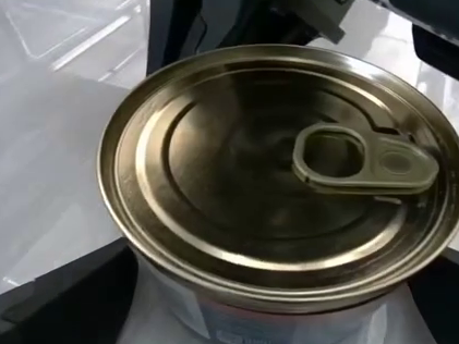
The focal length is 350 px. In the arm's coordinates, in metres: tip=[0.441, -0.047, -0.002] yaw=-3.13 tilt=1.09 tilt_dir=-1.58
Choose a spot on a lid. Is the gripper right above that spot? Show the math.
Lid: at (257, 231)
Going straight down, the gripper lands at: (273, 251)
Offset right in the image ≈ -0.007 m
Offset up in the image ≈ -0.016 m (as if seen from straight overhead; perspective puts the point's pixel above the landing spot)
Image right, in the arm's axes = (cos(yaw), sin(yaw)) = (cos(-3.13), sin(-3.13)) = (-1.000, -0.012)
Image up, in the arm's axes = (-sin(yaw), cos(yaw)) = (0.012, -1.000)
Move = offset right × image right + offset up × image up = -0.007 × (-1.000, -0.012) + (-0.016) × (0.012, -1.000) = (0.007, 0.016) m
New position = tip + move = (0.441, -0.047) + (0.007, 0.016) = (0.448, -0.031) m
Length of the move = √(0.007² + 0.016²) = 0.017 m
Lined up (within 0.02 m)? 0.017 < 0.02, so yes
